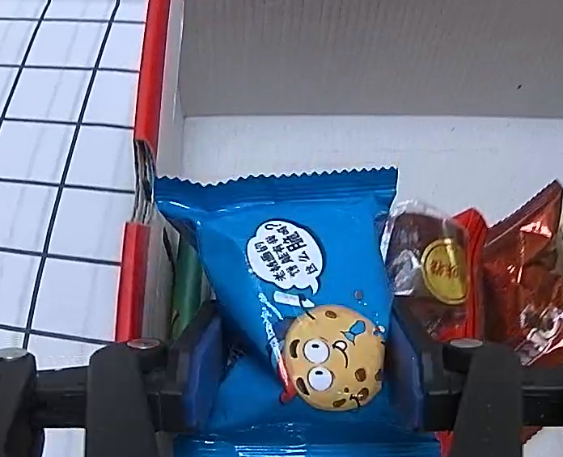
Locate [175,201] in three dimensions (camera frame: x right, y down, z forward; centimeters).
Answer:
(-2.7, -0.7, 15.1)

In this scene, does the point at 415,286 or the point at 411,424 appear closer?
the point at 411,424

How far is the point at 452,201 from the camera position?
0.298 m

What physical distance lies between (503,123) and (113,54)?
225 mm

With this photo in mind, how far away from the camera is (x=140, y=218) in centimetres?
17.4

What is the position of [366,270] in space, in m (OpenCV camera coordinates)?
(0.020, 0.010, 0.144)

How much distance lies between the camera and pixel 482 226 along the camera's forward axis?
0.226m

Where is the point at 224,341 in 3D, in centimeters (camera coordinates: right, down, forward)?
(-1.3, 2.7, 14.0)

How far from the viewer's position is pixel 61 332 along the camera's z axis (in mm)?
256

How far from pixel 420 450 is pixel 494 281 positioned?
0.106 meters

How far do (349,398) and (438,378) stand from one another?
0.111ft

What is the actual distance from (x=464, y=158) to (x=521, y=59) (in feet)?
0.200

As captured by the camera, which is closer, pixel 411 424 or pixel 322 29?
pixel 411 424

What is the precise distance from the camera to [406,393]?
11.4 cm

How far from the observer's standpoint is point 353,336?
136 millimetres

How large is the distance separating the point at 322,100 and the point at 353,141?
0.086 feet

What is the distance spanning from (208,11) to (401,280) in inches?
5.78

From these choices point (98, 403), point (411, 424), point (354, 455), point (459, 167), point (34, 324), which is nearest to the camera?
point (98, 403)

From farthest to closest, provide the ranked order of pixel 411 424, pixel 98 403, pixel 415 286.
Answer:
1. pixel 415 286
2. pixel 411 424
3. pixel 98 403

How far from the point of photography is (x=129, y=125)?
30.7 centimetres

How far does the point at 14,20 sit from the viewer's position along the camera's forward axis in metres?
0.338

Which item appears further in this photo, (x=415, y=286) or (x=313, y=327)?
(x=415, y=286)

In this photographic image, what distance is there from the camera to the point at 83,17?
341 mm
